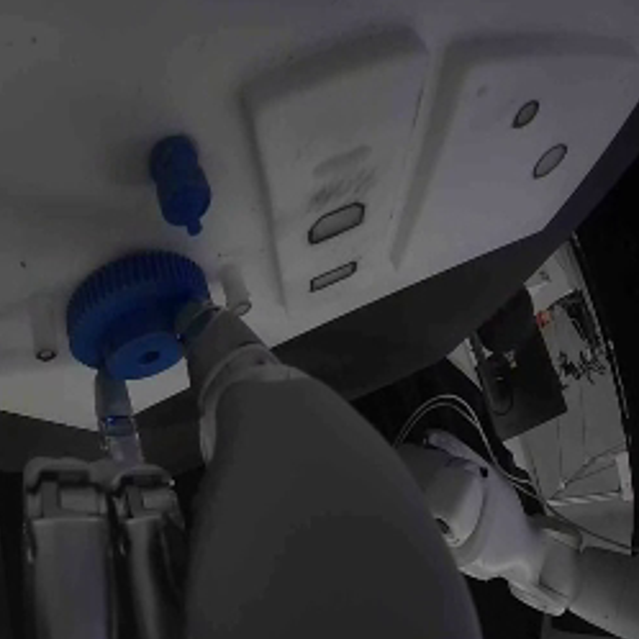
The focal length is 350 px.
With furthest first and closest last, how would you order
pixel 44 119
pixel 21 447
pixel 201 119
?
pixel 21 447, pixel 201 119, pixel 44 119

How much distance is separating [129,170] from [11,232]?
37mm

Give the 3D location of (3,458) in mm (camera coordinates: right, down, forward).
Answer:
(-259, 82, 191)

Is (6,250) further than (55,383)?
No

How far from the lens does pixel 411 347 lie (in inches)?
18.17

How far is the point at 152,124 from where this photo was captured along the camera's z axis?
0.255 feet

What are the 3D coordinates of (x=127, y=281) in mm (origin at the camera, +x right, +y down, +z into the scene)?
(-64, -13, 105)

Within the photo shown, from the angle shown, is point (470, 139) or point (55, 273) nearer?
point (55, 273)

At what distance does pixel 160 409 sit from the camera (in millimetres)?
261

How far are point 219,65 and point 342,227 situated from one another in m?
0.08

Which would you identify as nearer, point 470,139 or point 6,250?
point 6,250

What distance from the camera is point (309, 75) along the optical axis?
86 mm

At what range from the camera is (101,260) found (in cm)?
10.1

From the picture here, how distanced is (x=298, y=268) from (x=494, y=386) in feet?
5.52

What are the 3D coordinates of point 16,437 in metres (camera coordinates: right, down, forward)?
(-0.215, 0.059, 0.174)

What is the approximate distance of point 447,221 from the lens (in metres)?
0.19

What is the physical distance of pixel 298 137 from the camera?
0.10 metres

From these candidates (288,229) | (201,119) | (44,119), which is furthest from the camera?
(288,229)

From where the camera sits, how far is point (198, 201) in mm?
85

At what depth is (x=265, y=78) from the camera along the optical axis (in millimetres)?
85

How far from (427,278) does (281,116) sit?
199 mm

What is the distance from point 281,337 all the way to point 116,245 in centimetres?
14.8

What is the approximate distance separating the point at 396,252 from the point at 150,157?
5.38 inches
